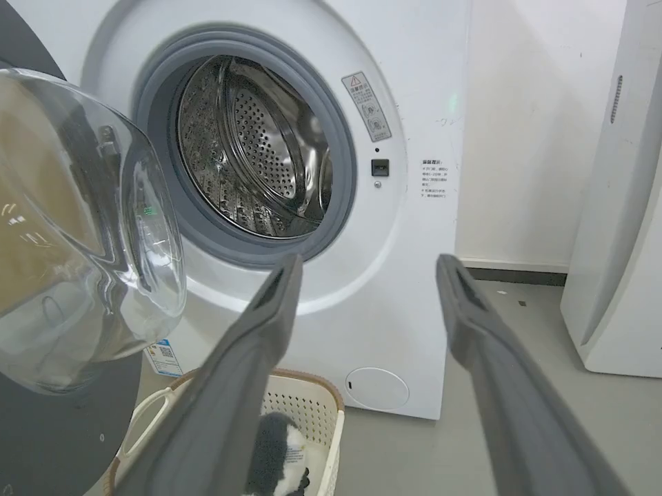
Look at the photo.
Query: Could you estimate how far the spot at [380, 232] is from the camera, in m? No need to be exact. Digits only.
Result: 0.46
Query: Let me know the depth of the spot at [376, 116]. Report lengths in m. No need to be exact. Digits only.
Result: 0.39
Query: What's the distance from my viewpoint to the spot at [243, 432], in m? No need to be exact. Digits only.
Result: 0.07
